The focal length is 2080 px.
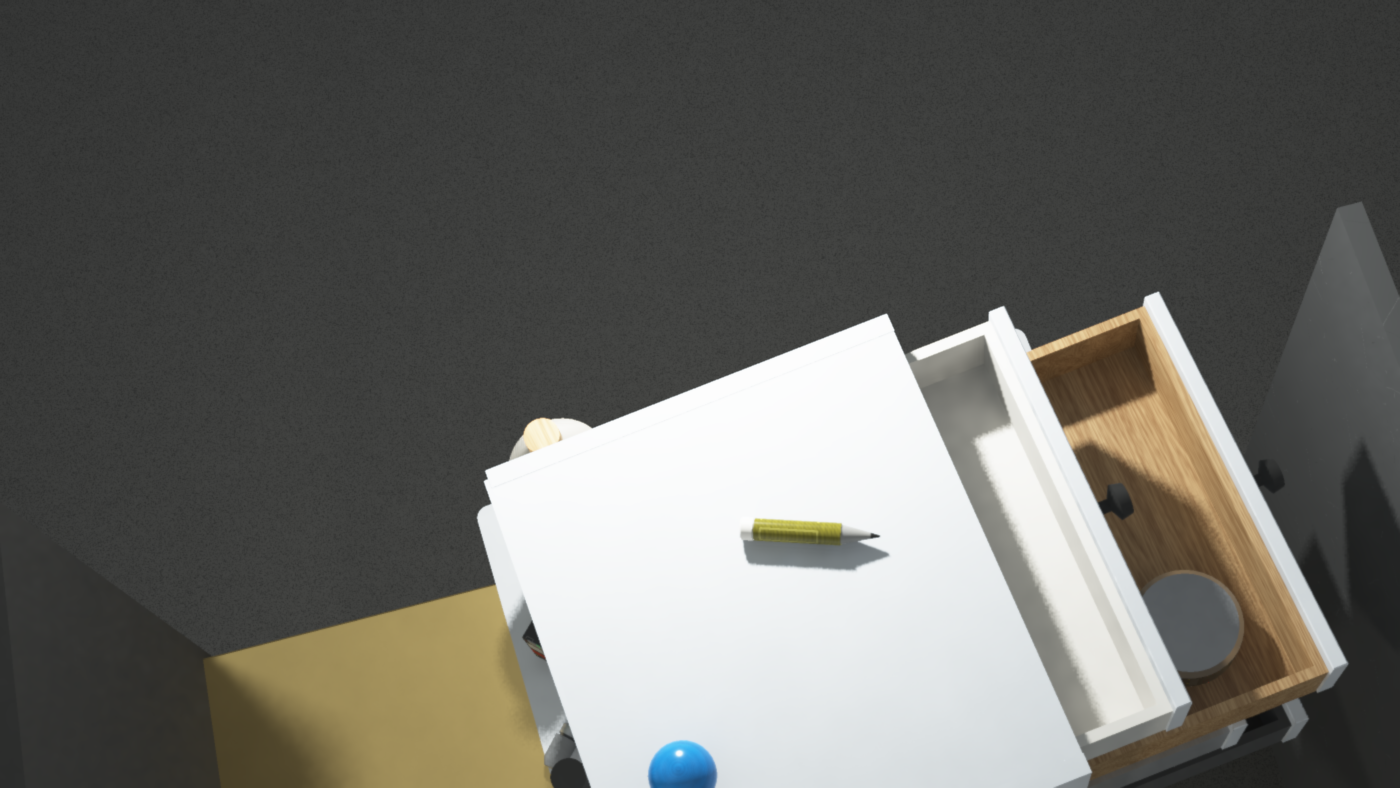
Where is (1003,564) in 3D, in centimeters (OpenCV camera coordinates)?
(22.7, 12.7, 155.7)

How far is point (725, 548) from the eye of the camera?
4.898 feet

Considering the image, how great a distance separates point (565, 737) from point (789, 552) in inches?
20.36

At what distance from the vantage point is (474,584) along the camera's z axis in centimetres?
265.5

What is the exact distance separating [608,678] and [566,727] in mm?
476

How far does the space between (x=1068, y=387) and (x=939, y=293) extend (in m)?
1.033

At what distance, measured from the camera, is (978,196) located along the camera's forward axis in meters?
2.767

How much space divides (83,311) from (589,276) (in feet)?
2.310

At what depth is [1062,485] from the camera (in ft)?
4.958

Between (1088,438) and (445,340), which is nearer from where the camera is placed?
(1088,438)

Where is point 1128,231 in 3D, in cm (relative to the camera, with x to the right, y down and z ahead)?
(56.0, -21.2, 272.4)

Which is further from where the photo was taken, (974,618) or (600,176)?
(600,176)

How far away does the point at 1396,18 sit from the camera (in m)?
2.789

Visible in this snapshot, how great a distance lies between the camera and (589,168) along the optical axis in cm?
285.1

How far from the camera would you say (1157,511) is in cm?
165.3

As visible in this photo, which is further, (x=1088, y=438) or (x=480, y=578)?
(x=480, y=578)

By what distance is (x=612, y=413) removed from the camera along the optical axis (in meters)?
2.717
